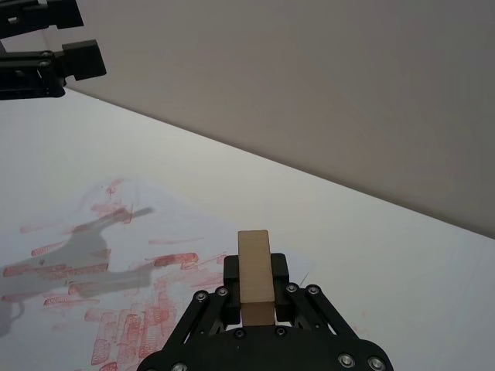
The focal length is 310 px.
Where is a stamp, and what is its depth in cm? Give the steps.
Pixel: (254, 267)
Opposite edges: (239, 278), (273, 277)
Span in pixels = √((273 - 239)² + (278 - 277)²) = 34 px
Physical span ≈ 1.7 cm
Distance from the camera = focal length · physical span / span in pixels = 310 · 1.7 / 34 = 15.5 cm
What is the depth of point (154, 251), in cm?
29.9
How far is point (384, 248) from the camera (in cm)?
31.0
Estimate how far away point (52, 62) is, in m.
0.18
